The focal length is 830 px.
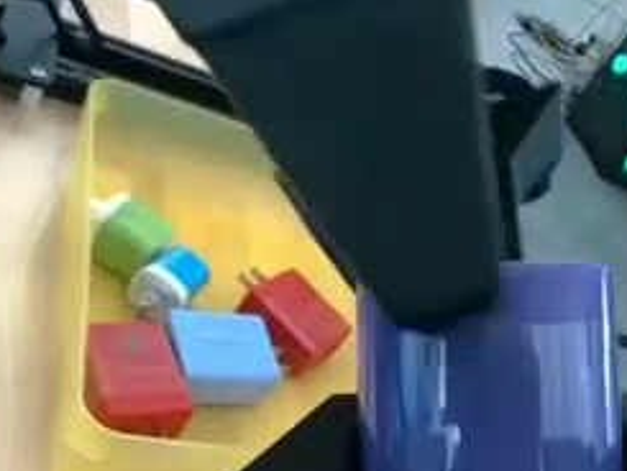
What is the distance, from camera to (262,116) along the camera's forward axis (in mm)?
84

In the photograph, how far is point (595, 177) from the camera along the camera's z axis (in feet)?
11.284

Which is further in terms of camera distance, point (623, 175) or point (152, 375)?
point (623, 175)

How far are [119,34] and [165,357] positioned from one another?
347 millimetres

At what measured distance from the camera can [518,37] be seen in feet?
13.234

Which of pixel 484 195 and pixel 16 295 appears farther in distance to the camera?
pixel 16 295

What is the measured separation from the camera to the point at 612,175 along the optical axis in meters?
3.453

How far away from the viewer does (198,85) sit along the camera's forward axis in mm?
663

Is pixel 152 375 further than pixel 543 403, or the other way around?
pixel 152 375

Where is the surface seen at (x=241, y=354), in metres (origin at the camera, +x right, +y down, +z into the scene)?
(-0.037, 0.064, 0.448)

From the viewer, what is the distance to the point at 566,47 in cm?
419.8

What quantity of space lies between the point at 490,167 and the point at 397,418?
1.09 inches

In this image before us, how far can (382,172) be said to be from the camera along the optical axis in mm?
81

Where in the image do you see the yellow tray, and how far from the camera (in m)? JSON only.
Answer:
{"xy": [111, 462], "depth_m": 0.345}

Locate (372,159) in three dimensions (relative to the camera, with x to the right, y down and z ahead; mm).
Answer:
(6, -7, 81)

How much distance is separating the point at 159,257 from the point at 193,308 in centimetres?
4.1

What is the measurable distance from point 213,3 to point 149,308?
39.6 cm

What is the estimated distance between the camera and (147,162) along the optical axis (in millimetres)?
559
